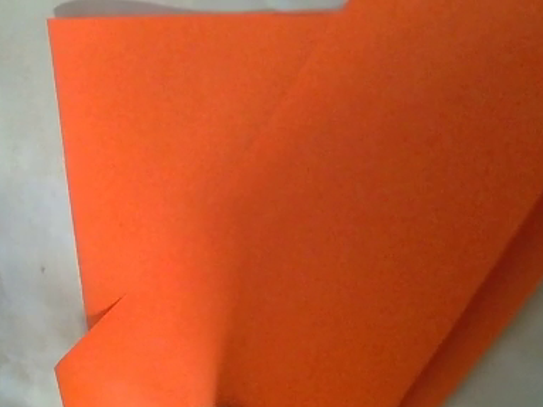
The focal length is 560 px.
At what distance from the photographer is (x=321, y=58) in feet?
0.223

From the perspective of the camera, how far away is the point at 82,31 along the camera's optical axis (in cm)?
8.4

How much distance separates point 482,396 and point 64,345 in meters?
0.084

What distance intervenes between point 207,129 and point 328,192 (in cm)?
2.0

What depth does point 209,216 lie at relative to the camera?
0.277ft

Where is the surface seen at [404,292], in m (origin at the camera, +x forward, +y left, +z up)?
(0.072, -0.017, -0.011)

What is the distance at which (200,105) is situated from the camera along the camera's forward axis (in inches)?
3.11

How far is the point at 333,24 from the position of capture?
0.064 metres

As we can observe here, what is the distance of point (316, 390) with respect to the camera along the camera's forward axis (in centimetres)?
8.3

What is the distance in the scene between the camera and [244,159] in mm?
78

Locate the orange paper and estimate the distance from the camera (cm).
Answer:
[332,196], 7.3 cm

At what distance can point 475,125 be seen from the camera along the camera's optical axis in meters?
0.062

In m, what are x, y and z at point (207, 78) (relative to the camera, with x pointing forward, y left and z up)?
(0.077, 0.009, 0.017)

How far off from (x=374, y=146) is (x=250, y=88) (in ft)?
0.060

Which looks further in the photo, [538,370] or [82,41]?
[82,41]

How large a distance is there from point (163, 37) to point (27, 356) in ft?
0.283

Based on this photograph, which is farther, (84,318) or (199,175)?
(84,318)

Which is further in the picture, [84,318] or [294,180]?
[84,318]
